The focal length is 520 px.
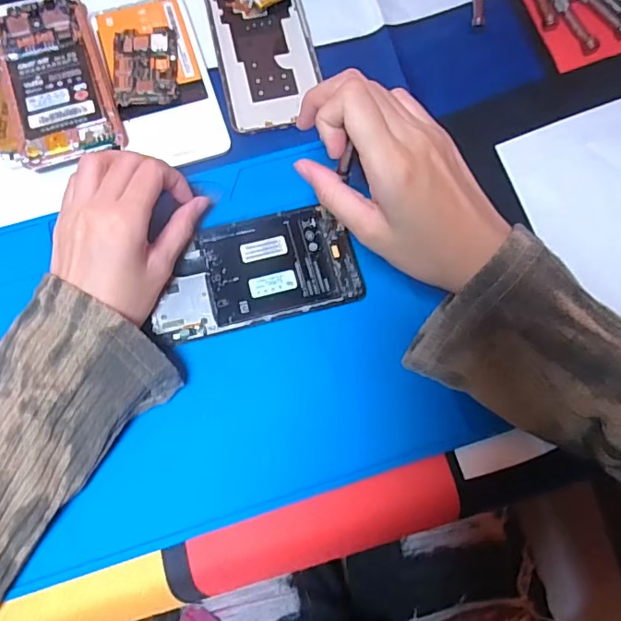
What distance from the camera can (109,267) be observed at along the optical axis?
0.292 m

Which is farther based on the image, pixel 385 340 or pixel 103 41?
pixel 103 41

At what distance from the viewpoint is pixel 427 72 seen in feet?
1.309

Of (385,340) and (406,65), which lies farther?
(406,65)

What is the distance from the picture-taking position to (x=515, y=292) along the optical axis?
27.5 centimetres

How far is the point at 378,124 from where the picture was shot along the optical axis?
245 millimetres

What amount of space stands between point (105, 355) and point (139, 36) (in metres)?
0.254

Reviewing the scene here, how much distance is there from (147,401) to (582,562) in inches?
42.22

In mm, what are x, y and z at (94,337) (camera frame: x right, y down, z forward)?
(-124, 15, 294)

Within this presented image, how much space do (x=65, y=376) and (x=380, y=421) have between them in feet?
0.616

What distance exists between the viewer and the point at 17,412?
0.275 m

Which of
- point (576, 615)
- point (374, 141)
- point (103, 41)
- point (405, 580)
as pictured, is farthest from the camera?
point (576, 615)

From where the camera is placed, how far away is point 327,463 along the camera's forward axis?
0.322 meters

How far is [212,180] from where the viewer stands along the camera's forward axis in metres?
0.366

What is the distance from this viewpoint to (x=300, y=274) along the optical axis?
348mm

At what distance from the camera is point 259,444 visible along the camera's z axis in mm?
322

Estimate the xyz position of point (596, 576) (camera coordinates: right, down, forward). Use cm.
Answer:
(55.0, 51.2, 104.7)

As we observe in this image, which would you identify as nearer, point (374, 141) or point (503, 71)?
point (374, 141)

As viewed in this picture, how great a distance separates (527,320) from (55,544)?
0.293m

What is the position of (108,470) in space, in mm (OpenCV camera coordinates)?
(-121, 95, 310)

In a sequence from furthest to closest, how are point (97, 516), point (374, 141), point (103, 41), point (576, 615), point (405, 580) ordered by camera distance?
point (576, 615)
point (405, 580)
point (103, 41)
point (97, 516)
point (374, 141)

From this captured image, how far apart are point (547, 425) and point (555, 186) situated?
0.176 m

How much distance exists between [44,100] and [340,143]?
24.2 cm
